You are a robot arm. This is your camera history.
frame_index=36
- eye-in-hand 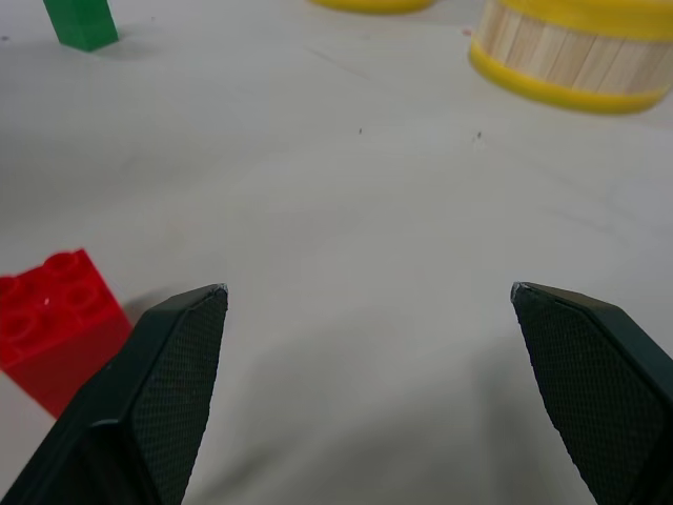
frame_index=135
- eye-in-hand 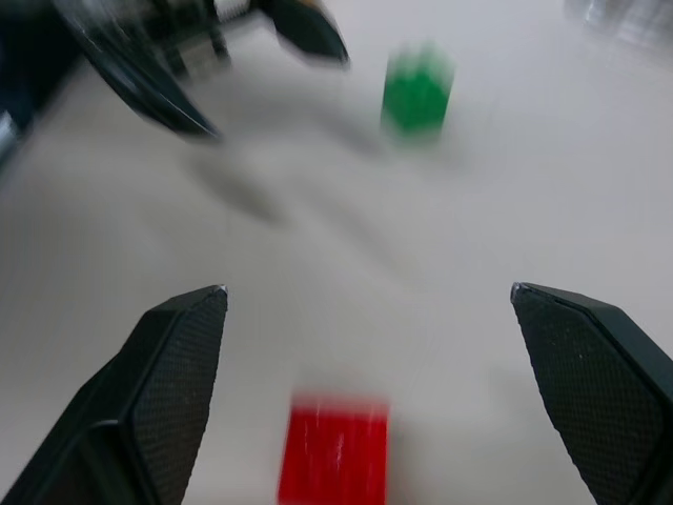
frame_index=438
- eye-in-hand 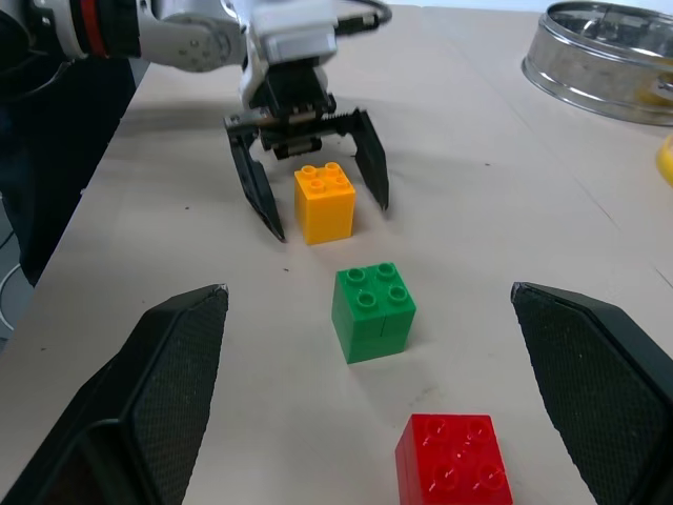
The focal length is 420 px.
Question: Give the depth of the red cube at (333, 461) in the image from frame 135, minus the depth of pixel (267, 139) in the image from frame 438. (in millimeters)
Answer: -154

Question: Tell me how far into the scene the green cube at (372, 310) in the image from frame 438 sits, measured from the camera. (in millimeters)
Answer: 183

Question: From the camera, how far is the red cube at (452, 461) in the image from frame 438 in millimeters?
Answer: 139

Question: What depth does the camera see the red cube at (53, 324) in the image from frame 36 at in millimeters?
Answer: 107

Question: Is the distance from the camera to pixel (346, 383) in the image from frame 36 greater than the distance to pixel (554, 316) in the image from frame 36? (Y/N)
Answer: Y

